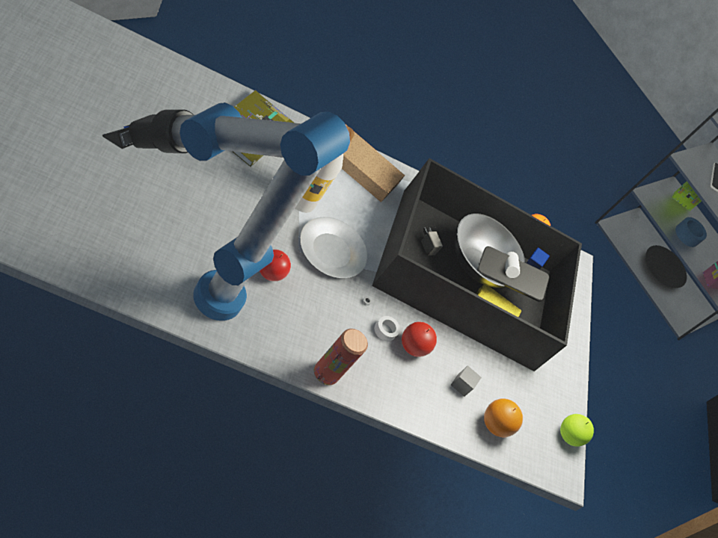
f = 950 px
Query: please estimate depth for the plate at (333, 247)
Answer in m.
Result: About 1.96 m
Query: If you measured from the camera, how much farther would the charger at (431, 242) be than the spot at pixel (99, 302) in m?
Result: About 0.38 m
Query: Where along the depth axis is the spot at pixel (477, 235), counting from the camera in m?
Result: About 2.11 m
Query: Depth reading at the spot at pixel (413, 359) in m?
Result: About 1.90 m
